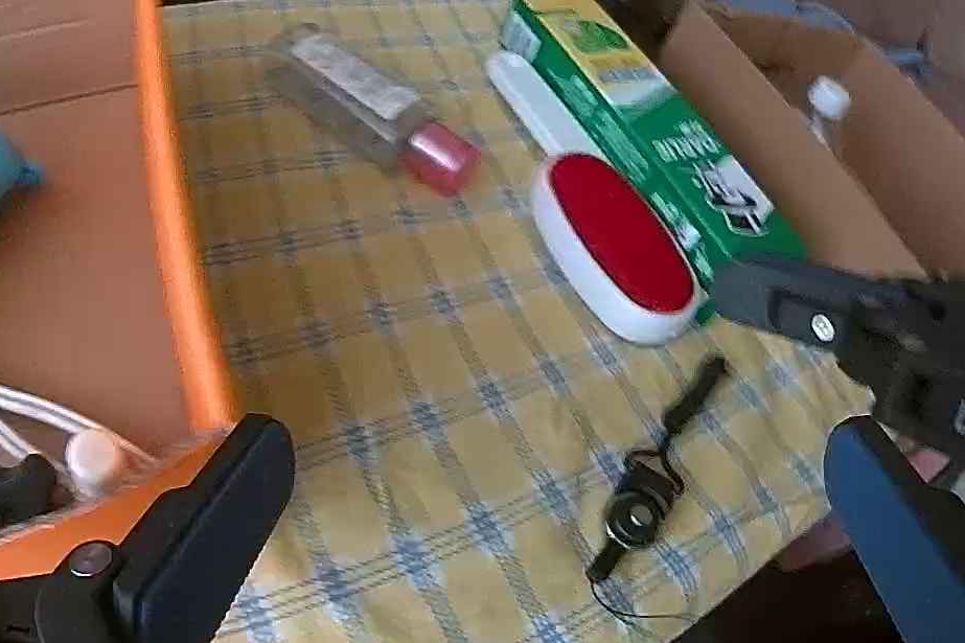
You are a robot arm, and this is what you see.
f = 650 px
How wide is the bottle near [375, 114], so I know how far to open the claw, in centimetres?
3.8 cm
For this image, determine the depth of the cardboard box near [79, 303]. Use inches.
7.9 in
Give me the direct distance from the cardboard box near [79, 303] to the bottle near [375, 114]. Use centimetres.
16.0 cm
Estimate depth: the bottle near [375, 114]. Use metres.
0.291 m
